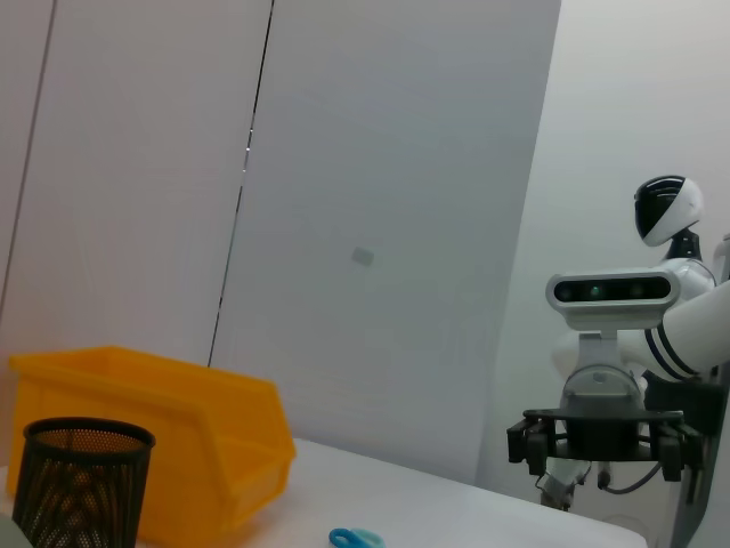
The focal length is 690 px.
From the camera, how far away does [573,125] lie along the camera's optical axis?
2435mm

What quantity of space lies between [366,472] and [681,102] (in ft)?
6.69

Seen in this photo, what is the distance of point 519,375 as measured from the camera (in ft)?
8.07

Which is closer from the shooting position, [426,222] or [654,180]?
[426,222]

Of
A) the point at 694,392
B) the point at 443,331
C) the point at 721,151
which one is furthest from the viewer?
the point at 721,151

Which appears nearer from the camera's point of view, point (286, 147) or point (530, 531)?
point (530, 531)

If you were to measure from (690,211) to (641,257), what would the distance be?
410 mm

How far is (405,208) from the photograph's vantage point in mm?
932

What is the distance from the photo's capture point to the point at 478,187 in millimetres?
914

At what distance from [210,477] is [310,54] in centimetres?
62.7

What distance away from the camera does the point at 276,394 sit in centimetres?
66.3

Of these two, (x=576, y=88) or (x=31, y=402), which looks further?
(x=576, y=88)

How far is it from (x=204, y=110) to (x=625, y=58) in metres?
1.97

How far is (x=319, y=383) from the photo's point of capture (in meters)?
0.95

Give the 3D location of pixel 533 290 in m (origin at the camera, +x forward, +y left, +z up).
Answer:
(2.453, -0.619, -0.048)

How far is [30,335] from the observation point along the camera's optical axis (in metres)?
0.66

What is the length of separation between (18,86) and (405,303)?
52.4 centimetres

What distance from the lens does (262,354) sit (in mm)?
967

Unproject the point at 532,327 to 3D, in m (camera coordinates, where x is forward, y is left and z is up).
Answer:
(2.451, -0.615, -0.176)

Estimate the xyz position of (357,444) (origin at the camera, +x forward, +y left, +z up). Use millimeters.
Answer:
(938, 0, -226)

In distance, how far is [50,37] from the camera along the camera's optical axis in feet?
2.01

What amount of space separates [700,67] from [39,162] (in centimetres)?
233.2

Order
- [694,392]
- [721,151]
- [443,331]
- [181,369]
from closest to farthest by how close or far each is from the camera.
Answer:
[181,369] < [443,331] < [694,392] < [721,151]
